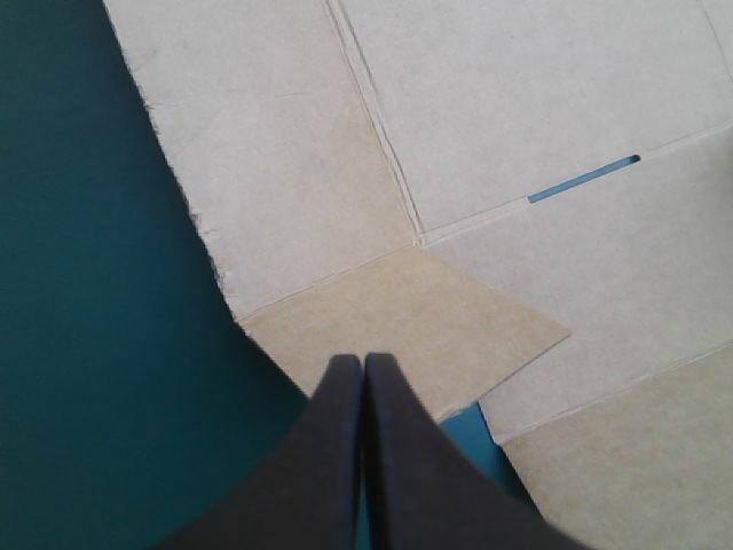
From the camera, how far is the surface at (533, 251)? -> 0.275 m
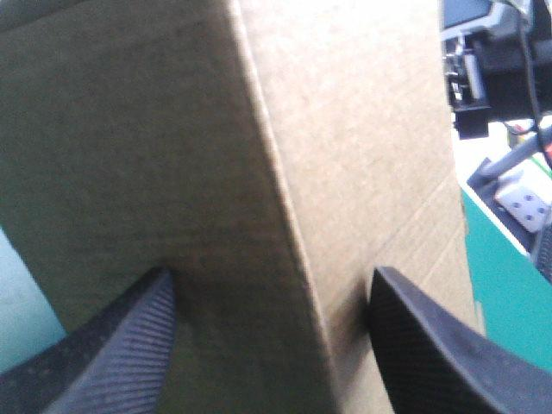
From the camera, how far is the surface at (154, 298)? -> 0.100 m
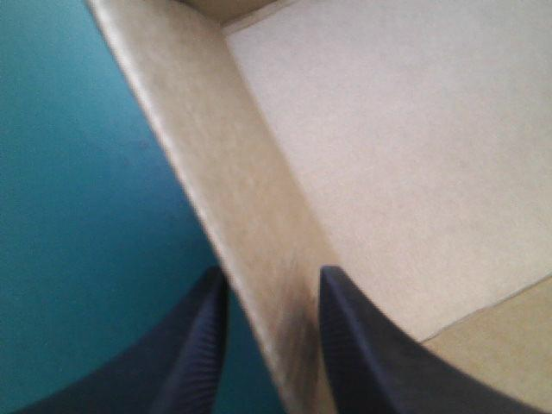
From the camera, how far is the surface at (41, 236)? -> 0.198 m
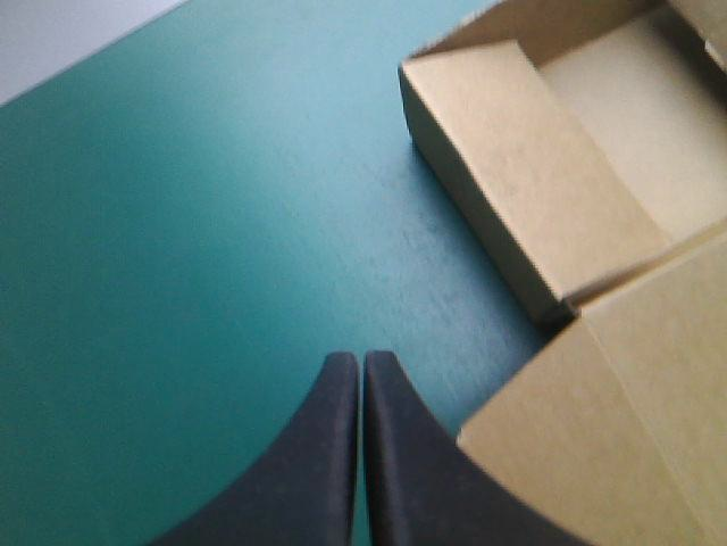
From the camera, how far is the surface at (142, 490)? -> 0.369 m
